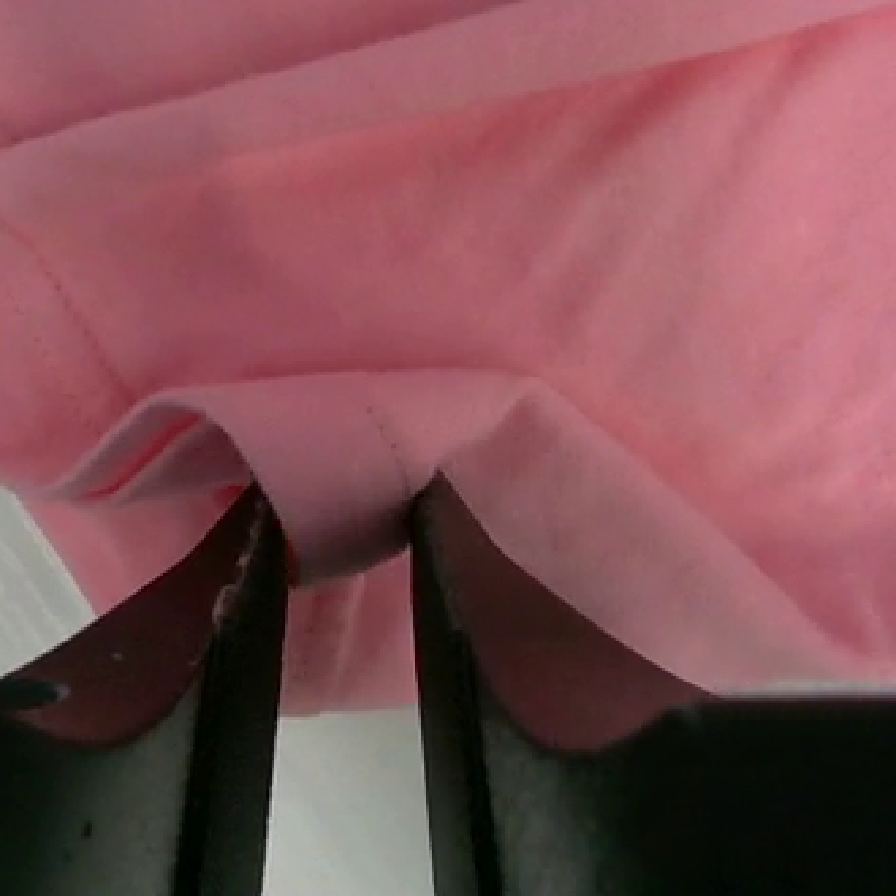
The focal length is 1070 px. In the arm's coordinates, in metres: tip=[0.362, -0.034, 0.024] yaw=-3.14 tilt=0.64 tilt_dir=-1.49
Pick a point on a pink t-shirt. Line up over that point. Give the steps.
Pink t-shirt: pixel (647, 123)
Going straight down, the gripper lands at: (339, 493)
Error right in the picture ≈ 0.043 m
Error up in the picture ≈ 0.050 m
Picture right, in the arm's axes = (cos(yaw), sin(yaw)) = (cos(-3.14), sin(-3.14)) = (-1.000, -0.002)
Picture up, in the arm's axes = (-sin(yaw), cos(yaw)) = (0.002, -1.000)
Move = error right × picture right + error up × picture up = 0.043 × (-1.000, -0.002) + 0.050 × (0.002, -1.000) = (-0.043, -0.050) m
Goal = tip + move = (0.362, -0.034) + (-0.043, -0.050) = (0.319, -0.084) m
Distance to move = √((-0.043)² + (-0.050)²) = 0.066 m
Lined up before the move (within 0.02 m)? 0.066 ≥ 0.02, so no
